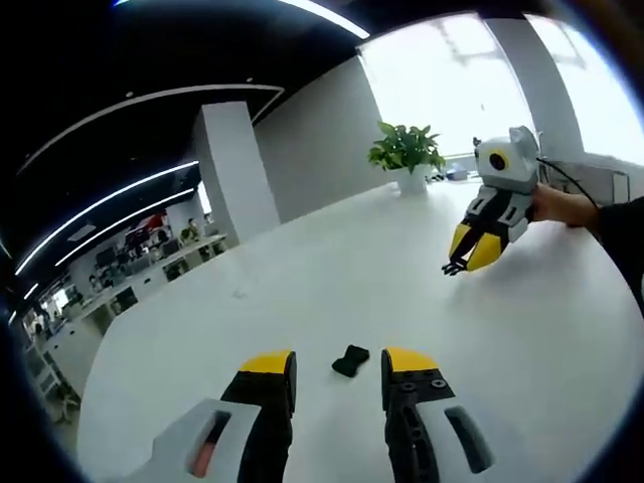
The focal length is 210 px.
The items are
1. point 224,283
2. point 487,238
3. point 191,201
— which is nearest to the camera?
point 487,238

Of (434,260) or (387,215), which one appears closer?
(434,260)

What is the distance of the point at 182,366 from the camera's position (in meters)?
0.198

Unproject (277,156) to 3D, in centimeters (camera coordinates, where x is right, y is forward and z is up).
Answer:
(-91.7, 330.4, 165.3)

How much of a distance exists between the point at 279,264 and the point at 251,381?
41.0cm

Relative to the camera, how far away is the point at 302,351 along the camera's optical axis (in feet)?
0.637

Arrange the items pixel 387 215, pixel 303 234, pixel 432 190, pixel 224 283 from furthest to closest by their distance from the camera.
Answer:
pixel 432 190 → pixel 303 234 → pixel 387 215 → pixel 224 283

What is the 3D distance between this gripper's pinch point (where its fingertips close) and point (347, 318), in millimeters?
106

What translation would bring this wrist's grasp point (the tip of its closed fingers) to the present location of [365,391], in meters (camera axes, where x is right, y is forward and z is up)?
(0.028, 0.007, -0.051)

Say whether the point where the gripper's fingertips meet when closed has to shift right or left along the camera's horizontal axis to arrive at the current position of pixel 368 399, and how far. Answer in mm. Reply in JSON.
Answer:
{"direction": "right", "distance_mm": 29}

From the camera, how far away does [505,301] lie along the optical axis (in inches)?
6.11

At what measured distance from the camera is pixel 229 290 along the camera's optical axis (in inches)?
16.17

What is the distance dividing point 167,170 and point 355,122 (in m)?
3.811

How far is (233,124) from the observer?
2463 mm

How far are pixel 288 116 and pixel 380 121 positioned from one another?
61.72 inches

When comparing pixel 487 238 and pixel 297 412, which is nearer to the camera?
pixel 297 412

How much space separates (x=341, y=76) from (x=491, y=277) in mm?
3042

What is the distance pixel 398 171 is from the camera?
91.2cm

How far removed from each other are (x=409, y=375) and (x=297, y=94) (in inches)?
139.80

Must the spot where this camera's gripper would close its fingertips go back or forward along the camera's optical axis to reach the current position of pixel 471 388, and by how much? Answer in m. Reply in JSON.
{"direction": "back", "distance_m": 0.025}

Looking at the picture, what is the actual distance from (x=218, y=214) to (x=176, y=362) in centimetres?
295.0

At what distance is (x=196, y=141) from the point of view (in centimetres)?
242.4

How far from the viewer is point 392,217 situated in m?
0.578

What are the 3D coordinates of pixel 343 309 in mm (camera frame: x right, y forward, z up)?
(15, 244, -66)

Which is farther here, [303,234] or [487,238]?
[303,234]

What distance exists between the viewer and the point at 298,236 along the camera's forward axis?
2.265 ft

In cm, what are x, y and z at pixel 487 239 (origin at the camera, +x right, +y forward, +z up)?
(16.1, 17.7, 1.4)
